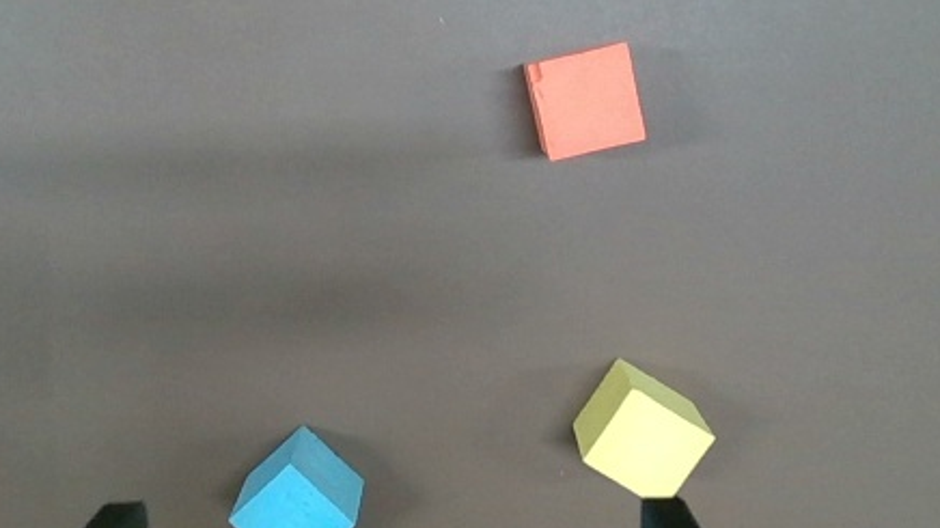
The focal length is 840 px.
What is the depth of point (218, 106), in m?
0.559
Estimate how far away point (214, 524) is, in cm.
61.0
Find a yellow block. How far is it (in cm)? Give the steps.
Location: (643, 434)
Edges: (588, 399), (693, 469)
Size in the image = √((693 - 588)² + (469 - 399)²) = 126 px
Actual size ≈ 8.1 cm
Depth = focal length × actual size / size in the image = 840 × 8.1 / 126 = 54.0 cm
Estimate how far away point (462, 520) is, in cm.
60.6
